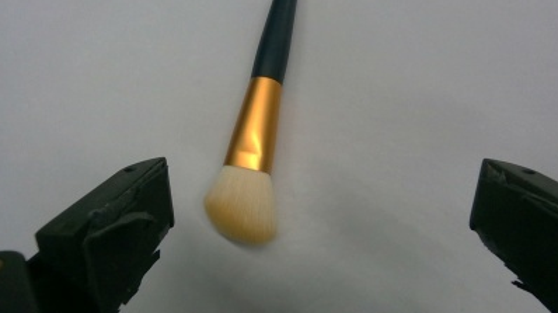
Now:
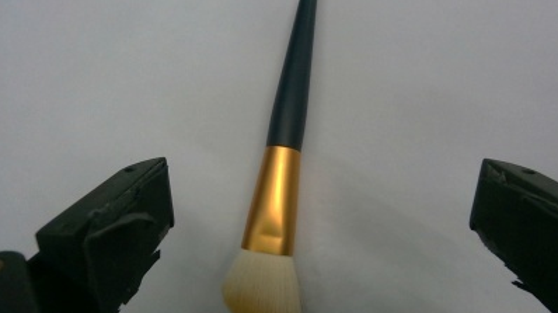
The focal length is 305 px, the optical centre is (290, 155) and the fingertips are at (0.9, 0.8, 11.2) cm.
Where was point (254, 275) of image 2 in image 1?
[235, 187]
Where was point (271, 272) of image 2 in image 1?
[250, 184]
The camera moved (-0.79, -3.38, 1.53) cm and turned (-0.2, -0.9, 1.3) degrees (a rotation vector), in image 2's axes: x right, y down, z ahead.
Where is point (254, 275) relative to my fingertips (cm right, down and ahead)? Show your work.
Match in image 1: (235, 187)
Lens distortion: small
Corrected for the turn = (235, 187) rotated by (0.2, 0.9, -1.3) degrees = (241, 187)
Disparity in y = 187 - 275 = -88 px
Pixels from centre = 187 - 155 = 32 px
Depth = (focal length * move down - pixels from centre * move ahead) / disparity = (305 * (-3.38) - 32 * 1.53) / (-88) = (-1030.9 - 48.96) / (-88) = -1079.86 / (-88) = 12.3 cm
Right of the camera = (x - centre x) * depth / focal length = (254 - 290) * 12.3 / 305 = -1.5 cm
Down from the camera = (y - centre y) * depth / focal length = (275 - 155) * 12.3 / 305 = 4.8 cm
Offset = (right, down, depth) - fingertips = (-1.5, 4.8, 12.3) - (0.9, 0.8, 11.2) = (-2.4, 4.0, 1.1) cm
Would closing now pinch that exact spot? no
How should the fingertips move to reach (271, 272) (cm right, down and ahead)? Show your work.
Match in image 1: (250, 184)
Lens distortion: small
Corrected for the turn = (250, 184) rotated by (0.2, 0.9, -1.3) degrees = (256, 184)
Disparity in y = 184 - 272 = -88 px
Pixels from centre = 184 - 155 = 29 px
Depth = (focal length * move down - pixels from centre * move ahead) / disparity = (305 * (-3.38) - 29 * 1.53) / (-88) = (-1030.9 - 44.37) / (-88) = -1075.27 / (-88) = 12.2 cm
Right of the camera = (x - centre x) * depth / focal length = (271 - 290) * 12.2 / 305 = -0.8 cm
Down from the camera = (y - centre y) * depth / focal length = (272 - 155) * 12.2 / 305 = 4.7 cm
Offset = (right, down, depth) - fingertips = (-0.8, 4.7, 12.2) - (0.9, 0.8, 11.2) = (-1.7, 3.9, 1.0) cm
Would closing now pinch that exact spot? no
